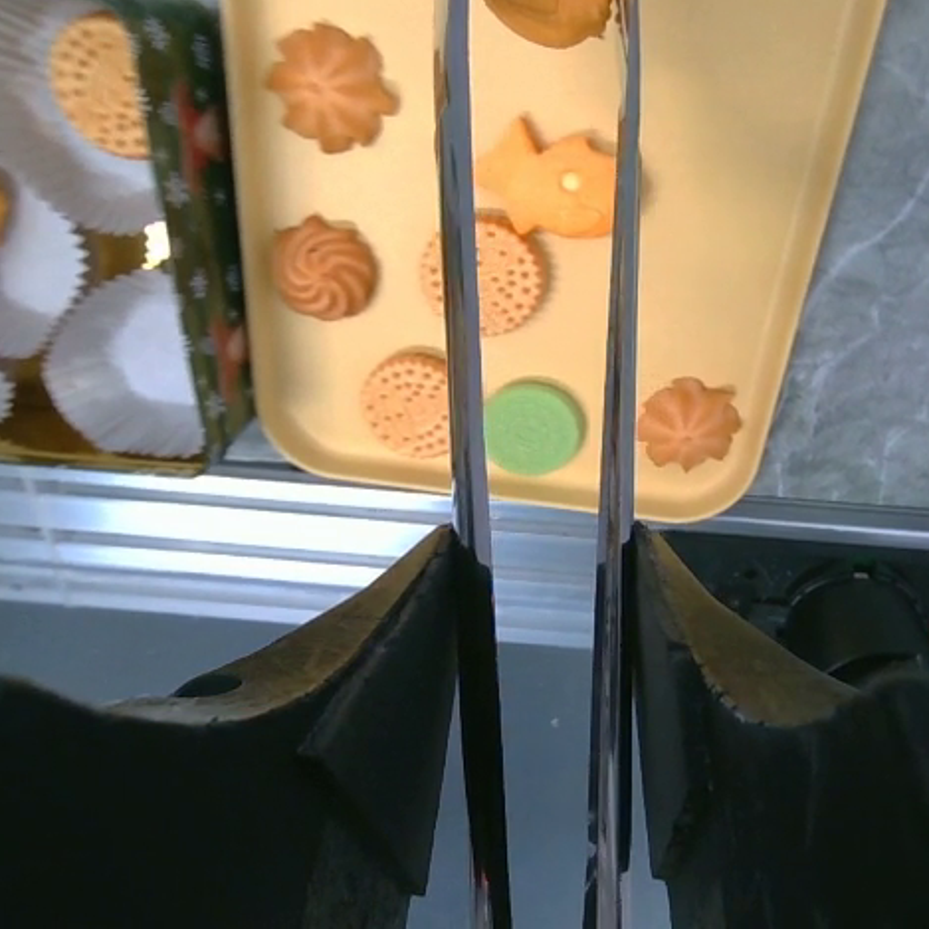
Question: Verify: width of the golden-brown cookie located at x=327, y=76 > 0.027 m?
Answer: Yep

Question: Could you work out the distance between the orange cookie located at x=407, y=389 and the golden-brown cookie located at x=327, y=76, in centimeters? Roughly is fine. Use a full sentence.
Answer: In the real scene, the orange cookie located at x=407, y=389 and the golden-brown cookie located at x=327, y=76 are separated by 12 cm, point to point.

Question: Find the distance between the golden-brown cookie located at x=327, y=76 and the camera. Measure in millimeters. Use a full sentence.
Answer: The estimated depth of the golden-brown cookie located at x=327, y=76 from the camera is 275 mm.

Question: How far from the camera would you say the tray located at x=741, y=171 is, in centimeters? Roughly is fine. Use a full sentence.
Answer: The tray located at x=741, y=171 sits 29 cm from the camera.

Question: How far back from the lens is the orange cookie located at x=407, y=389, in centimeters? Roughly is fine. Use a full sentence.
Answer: Relative to the camera, the orange cookie located at x=407, y=389 sits at a depth of 33 cm.

